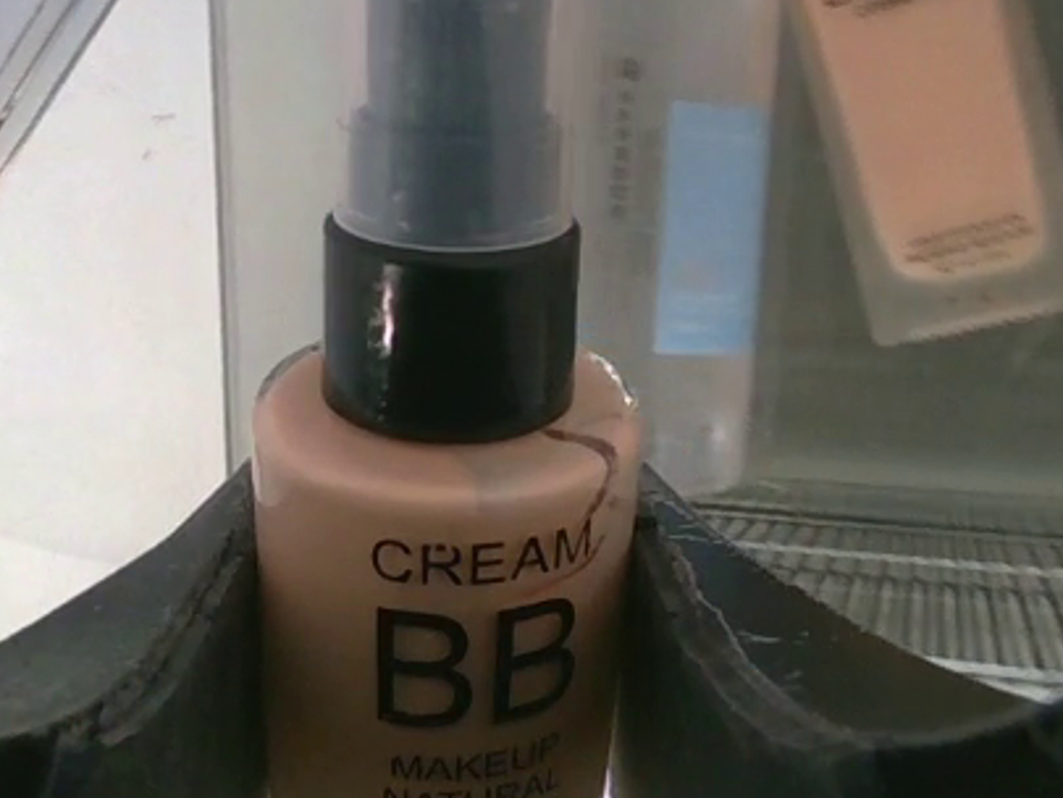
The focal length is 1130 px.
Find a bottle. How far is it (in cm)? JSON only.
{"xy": [447, 437], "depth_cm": 9.5}
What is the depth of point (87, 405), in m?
0.412
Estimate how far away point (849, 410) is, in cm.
30.7
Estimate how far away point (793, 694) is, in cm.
7.0
